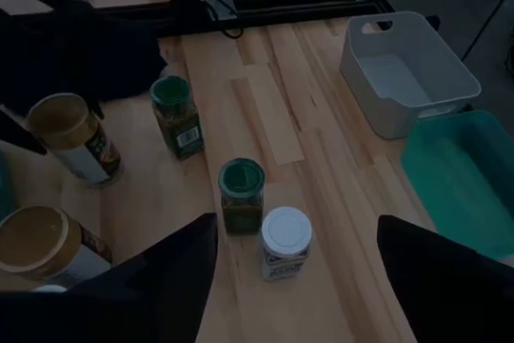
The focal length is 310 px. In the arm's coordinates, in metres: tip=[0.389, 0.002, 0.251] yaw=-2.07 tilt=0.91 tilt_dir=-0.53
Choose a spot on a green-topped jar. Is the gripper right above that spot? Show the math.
Green-topped jar: at (243, 174)
Going straight down, the gripper lands at: (274, 318)
Gap right in the picture ~ -0.035 m
Gap up in the picture ~ 0.114 m
Picture right, in the arm's axes = (cos(yaw), sin(yaw)) = (cos(-2.07), sin(-2.07)) = (-0.479, -0.878)
Picture up, in the arm's axes = (-sin(yaw), cos(yaw)) = (0.878, -0.479)
Move = gap right * picture right + gap up * picture up = -0.035 * (-0.479, -0.878) + 0.114 * (0.878, -0.479) = (0.117, -0.024) m
Goal = tip + move = (0.389, 0.002) + (0.117, -0.024) = (0.506, -0.022) m
Length of the move = sqrt(0.117**2 + (-0.024)**2) = 0.119 m
Lined up (within 0.02 m)? 0.119 >= 0.02, so no
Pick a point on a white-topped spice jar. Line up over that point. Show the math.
White-topped spice jar: at (286, 225)
Going straight down, the gripper lands at: (274, 318)
Gap right in the picture ~ 0.006 m
Gap up in the picture ~ 0.064 m
Picture right, in the arm's axes = (cos(yaw), sin(yaw)) = (cos(-2.07), sin(-2.07)) = (-0.479, -0.878)
Picture up, in the arm's axes = (-sin(yaw), cos(yaw)) = (0.878, -0.479)
Move = gap right * picture right + gap up * picture up = 0.006 * (-0.479, -0.878) + 0.064 * (0.878, -0.479) = (0.053, -0.036) m
Goal = tip + move = (0.389, 0.002) + (0.053, -0.036) = (0.442, -0.034) m
Length of the move = sqrt(0.053**2 + (-0.036)**2) = 0.064 m
Lined up already (within 0.02 m)? 0.064 >= 0.02, so no
